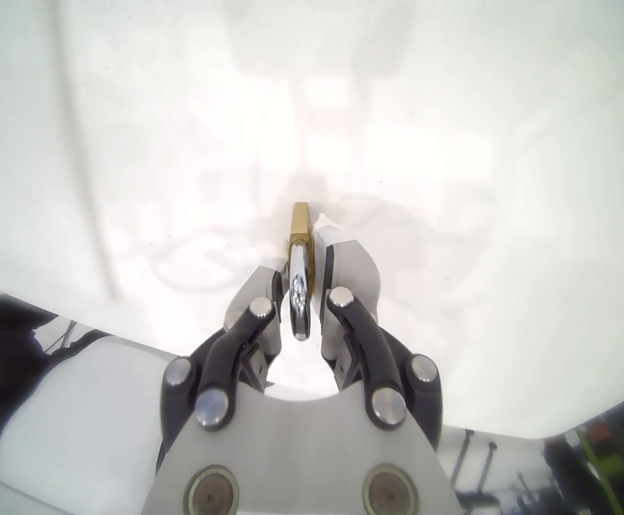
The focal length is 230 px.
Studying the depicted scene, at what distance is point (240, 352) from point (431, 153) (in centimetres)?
11.3

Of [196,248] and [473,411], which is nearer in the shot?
[196,248]

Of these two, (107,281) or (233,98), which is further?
(107,281)

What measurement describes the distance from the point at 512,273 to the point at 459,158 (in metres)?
0.082

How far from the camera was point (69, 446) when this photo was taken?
0.218 metres

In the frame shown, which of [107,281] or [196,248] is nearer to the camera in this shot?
[196,248]

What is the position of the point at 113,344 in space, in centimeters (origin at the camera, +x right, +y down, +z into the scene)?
(-28.0, 13.6, 31.9)

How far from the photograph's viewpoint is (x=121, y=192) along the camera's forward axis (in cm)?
13.3

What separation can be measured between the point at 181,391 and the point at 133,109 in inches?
4.93

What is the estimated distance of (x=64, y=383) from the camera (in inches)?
10.35

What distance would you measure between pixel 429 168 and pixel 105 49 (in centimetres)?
15.6

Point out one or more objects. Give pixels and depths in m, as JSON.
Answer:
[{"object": "lock", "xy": [300, 226], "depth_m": 0.104}]

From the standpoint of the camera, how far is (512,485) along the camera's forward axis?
89.41 inches

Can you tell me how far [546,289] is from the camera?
5.41 inches

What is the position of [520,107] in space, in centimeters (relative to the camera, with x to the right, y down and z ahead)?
(8.7, -5.8, 9.0)

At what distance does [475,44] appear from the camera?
8.1cm

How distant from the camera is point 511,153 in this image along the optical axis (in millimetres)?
100

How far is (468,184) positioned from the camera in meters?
0.110
